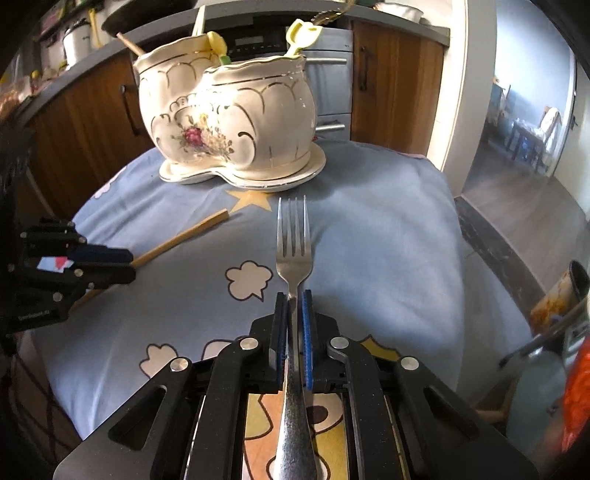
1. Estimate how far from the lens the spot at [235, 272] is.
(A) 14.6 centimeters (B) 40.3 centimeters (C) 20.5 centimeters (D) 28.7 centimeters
A
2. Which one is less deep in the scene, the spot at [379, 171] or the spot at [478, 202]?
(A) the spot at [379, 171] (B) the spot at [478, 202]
A
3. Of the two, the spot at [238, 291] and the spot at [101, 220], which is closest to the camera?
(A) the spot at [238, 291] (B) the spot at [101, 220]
A
